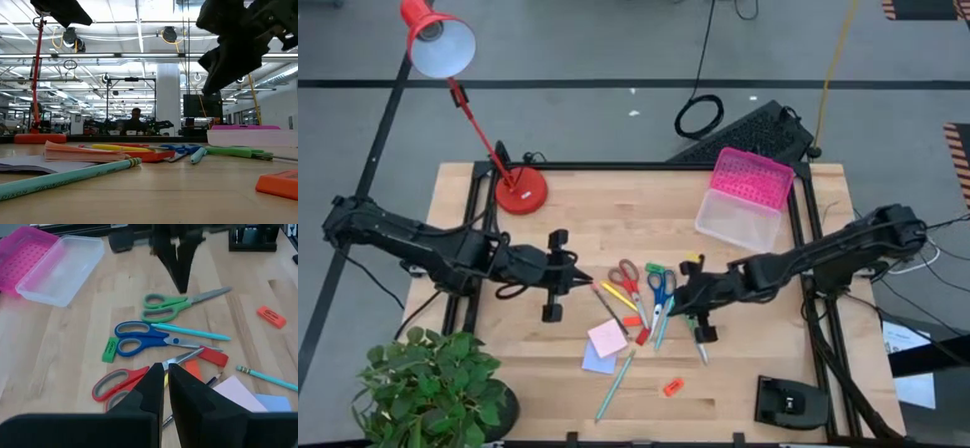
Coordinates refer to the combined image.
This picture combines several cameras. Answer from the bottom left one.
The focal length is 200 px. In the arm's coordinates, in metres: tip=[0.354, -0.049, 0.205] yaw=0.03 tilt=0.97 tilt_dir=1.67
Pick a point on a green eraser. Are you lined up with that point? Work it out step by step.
Green eraser: pixel (110, 350)
Spot straight below the gripper: (172, 439)
Offset right in the image ≈ -0.101 m
Offset up in the image ≈ 0.145 m
Image right, in the arm's axes = (cos(yaw), sin(yaw)) = (cos(0.03), sin(0.03)) = (1.000, 0.030)
Image up, in the arm's axes = (-sin(yaw), cos(yaw)) = (-0.030, 1.000)
Move = offset right * image right + offset up * image up = -0.101 * (1.000, 0.030) + 0.145 * (-0.030, 1.000) = (-0.105, 0.142) m
New position = tip + move = (0.354, -0.049) + (-0.105, 0.142) = (0.249, 0.093) m
Distance to move = sqrt((-0.105)^2 + 0.142^2) = 0.177 m
Lined up (within 0.02 m)? 0.177 >= 0.02, so no
